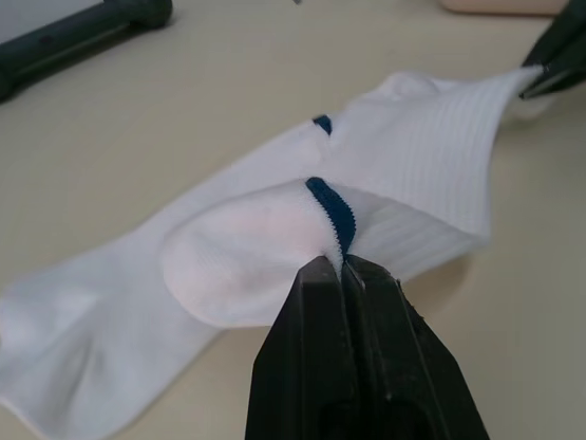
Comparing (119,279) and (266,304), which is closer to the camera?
(266,304)

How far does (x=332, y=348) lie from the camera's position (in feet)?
0.206

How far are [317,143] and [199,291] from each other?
4.82 inches

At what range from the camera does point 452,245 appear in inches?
5.08

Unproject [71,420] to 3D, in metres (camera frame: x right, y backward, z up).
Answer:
(-0.080, -0.149, -0.072)

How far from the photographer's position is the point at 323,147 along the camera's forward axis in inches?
8.70

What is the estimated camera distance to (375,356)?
0.201 feet

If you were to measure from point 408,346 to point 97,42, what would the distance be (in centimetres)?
52.1

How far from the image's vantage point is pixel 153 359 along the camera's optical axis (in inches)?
6.30

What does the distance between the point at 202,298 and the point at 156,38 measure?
42.0cm

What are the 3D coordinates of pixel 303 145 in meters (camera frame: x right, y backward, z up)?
(0.006, -0.229, 0.041)

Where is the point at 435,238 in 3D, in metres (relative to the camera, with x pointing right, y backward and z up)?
(0.044, -0.128, -0.006)

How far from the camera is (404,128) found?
165 mm

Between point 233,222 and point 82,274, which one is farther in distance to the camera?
point 82,274

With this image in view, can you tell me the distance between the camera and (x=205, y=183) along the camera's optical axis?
0.768 feet

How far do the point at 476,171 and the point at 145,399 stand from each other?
5.55 inches

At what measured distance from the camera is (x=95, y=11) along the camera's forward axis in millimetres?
425

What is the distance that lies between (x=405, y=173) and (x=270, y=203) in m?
0.061

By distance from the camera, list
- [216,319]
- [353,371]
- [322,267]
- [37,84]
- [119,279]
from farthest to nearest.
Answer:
[37,84] > [119,279] > [216,319] > [322,267] > [353,371]

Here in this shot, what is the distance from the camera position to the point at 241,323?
12.2 centimetres

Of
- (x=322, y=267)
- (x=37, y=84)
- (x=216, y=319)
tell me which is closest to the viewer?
(x=322, y=267)

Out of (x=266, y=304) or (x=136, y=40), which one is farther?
(x=136, y=40)

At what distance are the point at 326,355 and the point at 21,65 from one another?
0.465m
